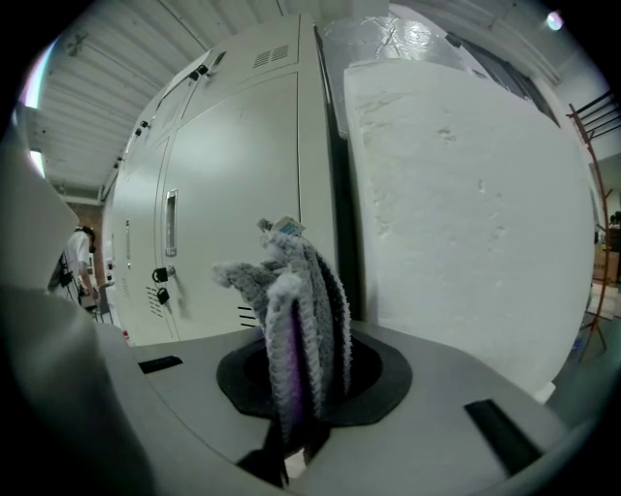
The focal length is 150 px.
Operator: Please tell me the depth of pixel column 415, row 144 as seen from the camera. (Unit: mm) Roughly is fine.
Robot: The camera is 64 mm from pixel column 415, row 144.
Operator: What's the depth to pixel column 225, row 246 (mm)? Roughly is fine.
Robot: That's 155 mm.
Operator: Can you tell how far pixel column 279, row 140 is from the camera (mm)? Roughly is fine.
Robot: It's about 138 mm away.
